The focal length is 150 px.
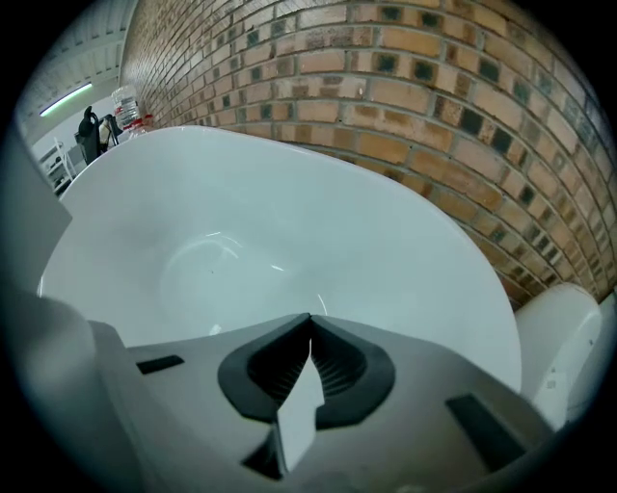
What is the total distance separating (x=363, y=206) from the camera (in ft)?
0.978

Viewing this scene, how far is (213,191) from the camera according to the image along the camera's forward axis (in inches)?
20.73

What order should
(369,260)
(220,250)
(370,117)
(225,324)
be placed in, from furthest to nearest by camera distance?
1. (220,250)
2. (225,324)
3. (369,260)
4. (370,117)

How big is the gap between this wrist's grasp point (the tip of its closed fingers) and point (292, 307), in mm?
397

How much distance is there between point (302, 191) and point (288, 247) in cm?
20.2

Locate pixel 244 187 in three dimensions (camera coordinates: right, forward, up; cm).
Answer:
(-22.1, 45.5, 19.4)

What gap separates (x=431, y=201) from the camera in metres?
0.268

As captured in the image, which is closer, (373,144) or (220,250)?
(373,144)

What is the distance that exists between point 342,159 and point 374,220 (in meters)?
0.169

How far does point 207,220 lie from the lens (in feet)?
1.972

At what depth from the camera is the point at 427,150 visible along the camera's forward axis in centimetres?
21.1

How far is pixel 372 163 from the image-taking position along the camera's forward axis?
0.291 m

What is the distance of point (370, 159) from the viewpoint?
287mm

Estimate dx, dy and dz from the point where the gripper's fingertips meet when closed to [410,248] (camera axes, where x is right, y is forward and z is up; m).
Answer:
(0.209, 0.151, 0.043)

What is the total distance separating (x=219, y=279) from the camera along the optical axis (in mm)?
518

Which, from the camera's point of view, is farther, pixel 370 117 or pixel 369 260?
pixel 369 260

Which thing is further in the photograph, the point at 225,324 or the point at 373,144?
the point at 225,324

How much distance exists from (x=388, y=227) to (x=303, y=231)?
235mm

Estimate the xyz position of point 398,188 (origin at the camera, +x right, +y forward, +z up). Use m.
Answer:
(0.176, 0.250, 0.110)

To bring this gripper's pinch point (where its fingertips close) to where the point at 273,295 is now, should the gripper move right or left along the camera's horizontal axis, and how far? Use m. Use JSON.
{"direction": "left", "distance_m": 0.119}

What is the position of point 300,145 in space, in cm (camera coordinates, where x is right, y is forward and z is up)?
(-2.4, 34.8, 26.4)

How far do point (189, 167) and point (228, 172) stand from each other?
0.809 feet

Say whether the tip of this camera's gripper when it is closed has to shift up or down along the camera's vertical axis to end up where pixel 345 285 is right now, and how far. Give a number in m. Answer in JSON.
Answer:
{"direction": "down", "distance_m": 0.069}

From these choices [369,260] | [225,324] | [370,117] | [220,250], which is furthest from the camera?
[220,250]

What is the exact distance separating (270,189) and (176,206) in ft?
1.702

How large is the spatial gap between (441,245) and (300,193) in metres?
0.332

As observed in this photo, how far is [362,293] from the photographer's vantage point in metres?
0.383
